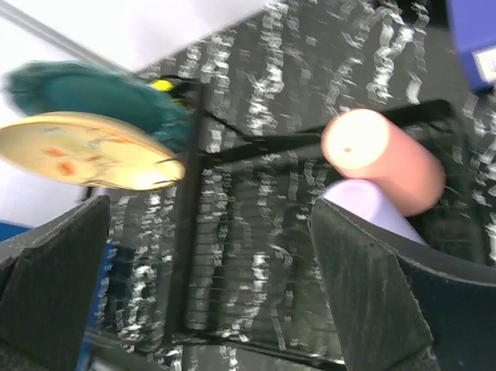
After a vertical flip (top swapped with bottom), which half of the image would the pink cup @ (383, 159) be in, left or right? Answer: Right.
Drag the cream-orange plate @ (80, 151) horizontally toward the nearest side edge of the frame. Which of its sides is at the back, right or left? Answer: Right.
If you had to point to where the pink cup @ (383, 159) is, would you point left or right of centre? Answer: Right.
